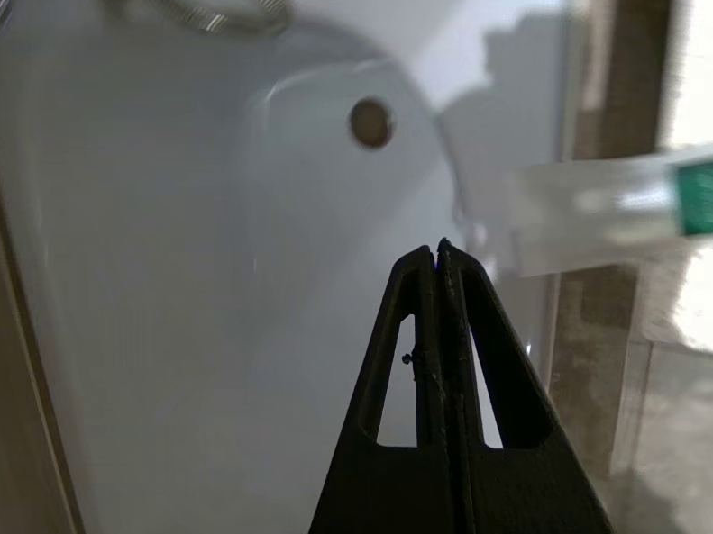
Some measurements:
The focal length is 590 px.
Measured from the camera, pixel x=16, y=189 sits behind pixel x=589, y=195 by 17.7 inches.
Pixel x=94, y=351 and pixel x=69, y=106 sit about 11.7 inches from each other.
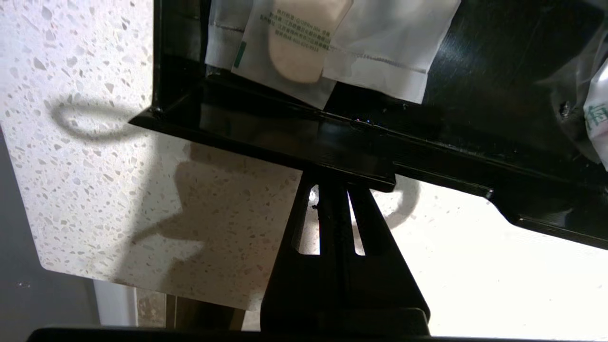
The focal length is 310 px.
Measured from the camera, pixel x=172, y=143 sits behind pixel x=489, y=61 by 1.2 inches.
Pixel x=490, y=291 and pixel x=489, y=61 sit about 6.1 inches from each other.
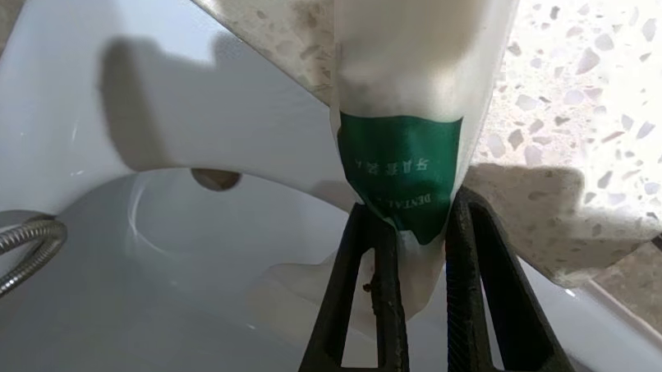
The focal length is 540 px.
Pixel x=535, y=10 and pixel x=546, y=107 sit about 0.9 inches from each other.
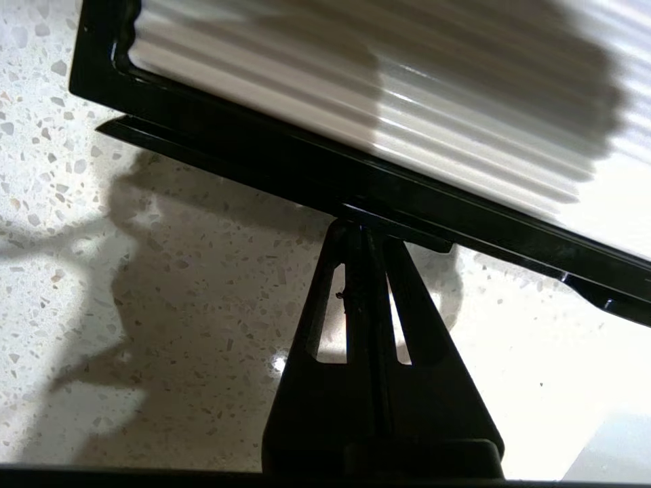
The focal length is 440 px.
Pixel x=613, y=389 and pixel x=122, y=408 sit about 8.7 inches from each other.
